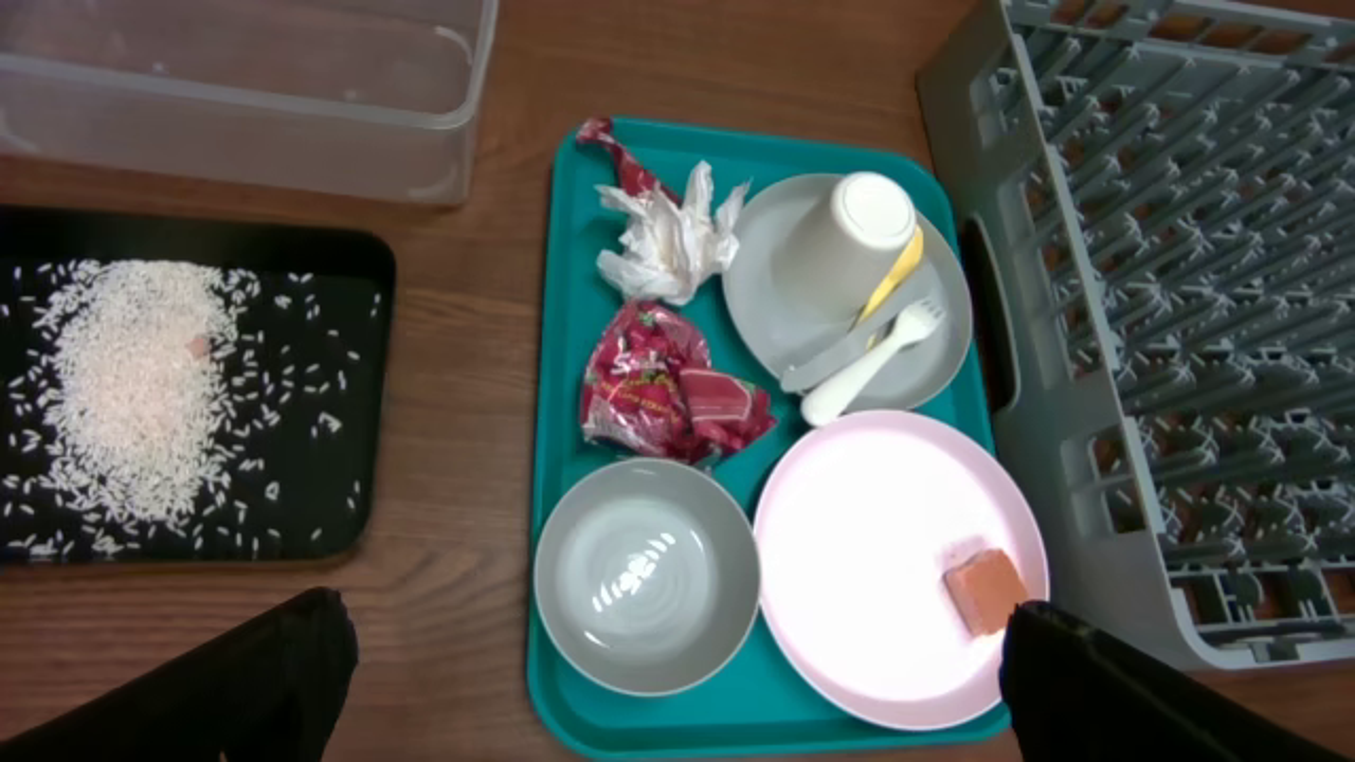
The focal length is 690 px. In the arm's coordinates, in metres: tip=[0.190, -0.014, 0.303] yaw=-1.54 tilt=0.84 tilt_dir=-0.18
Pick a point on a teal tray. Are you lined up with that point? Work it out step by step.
Teal tray: pixel (754, 712)
Where the gripper would land if lowered straight down: (554, 637)
Offset right in the picture ≈ 0.118 m
Offset up in the picture ≈ -0.039 m
Picture right, in the arm's axes = (cos(yaw), sin(yaw)) = (cos(-1.54), sin(-1.54)) = (0.031, -1.000)
Picture up, in the arm's axes = (-sin(yaw), cos(yaw)) = (1.000, 0.031)
Move = offset right × picture right + offset up × picture up = 0.118 × (0.031, -1.000) + (-0.039) × (1.000, 0.031) = (-0.035, -0.119) m
Target = tip + move = (0.190, -0.014) + (-0.035, -0.119) = (0.155, -0.133) m
Distance to move = √((-0.035)² + (-0.119)²) = 0.124 m
Lined up (within 0.02 m)? 0.124 ≥ 0.02, so no
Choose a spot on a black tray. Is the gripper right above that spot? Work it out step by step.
Black tray: pixel (322, 466)
Where the gripper would land if lowered straight down: (554, 637)
Offset right in the picture ≈ -0.131 m
Offset up in the picture ≈ 0.088 m
Picture right, in the arm's axes = (cos(yaw), sin(yaw)) = (cos(-1.54), sin(-1.54)) = (0.031, -1.000)
Picture up, in the arm's axes = (-sin(yaw), cos(yaw)) = (1.000, 0.031)
Move = offset right × picture right + offset up × picture up = -0.131 × (0.031, -1.000) + 0.088 × (1.000, 0.031) = (0.084, 0.134) m
Target = tip + move = (0.190, -0.014) + (0.084, 0.134) = (0.274, 0.120) m
Distance to move = √(0.084² + 0.134²) = 0.158 m
Lined up (within 0.02 m)? 0.158 ≥ 0.02, so no
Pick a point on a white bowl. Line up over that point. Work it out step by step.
White bowl: pixel (646, 574)
Where the gripper would land if lowered straight down: (554, 637)
Offset right in the picture ≈ 0.052 m
Offset up in the picture ≈ 0.035 m
Picture right, in the arm's axes = (cos(yaw), sin(yaw)) = (cos(-1.54), sin(-1.54)) = (0.031, -1.000)
Picture up, in the arm's axes = (-sin(yaw), cos(yaw)) = (1.000, 0.031)
Move = offset right × picture right + offset up × picture up = 0.052 × (0.031, -1.000) + 0.035 × (1.000, 0.031) = (0.037, -0.051) m
Target = tip + move = (0.190, -0.014) + (0.037, -0.051) = (0.227, -0.065) m
Distance to move = √(0.037² + (-0.051)²) = 0.063 m
Lined up before the move (within 0.02 m)? 0.063 ≥ 0.02, so no
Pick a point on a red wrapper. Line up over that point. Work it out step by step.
Red wrapper: pixel (670, 409)
Where the gripper would land if lowered straight down: (554, 637)
Offset right in the picture ≈ 0.061 m
Offset up in the picture ≈ 0.130 m
Picture right, in the arm's axes = (cos(yaw), sin(yaw)) = (cos(-1.54), sin(-1.54)) = (0.031, -1.000)
Picture up, in the arm's axes = (-sin(yaw), cos(yaw)) = (1.000, 0.031)
Move = offset right × picture right + offset up × picture up = 0.061 × (0.031, -1.000) + 0.130 × (1.000, 0.031) = (0.132, -0.057) m
Target = tip + move = (0.190, -0.014) + (0.132, -0.057) = (0.322, -0.071) m
Distance to move = √(0.132² + (-0.057)²) = 0.144 m
Lined up before the move (within 0.02 m)? 0.144 ≥ 0.02, so no
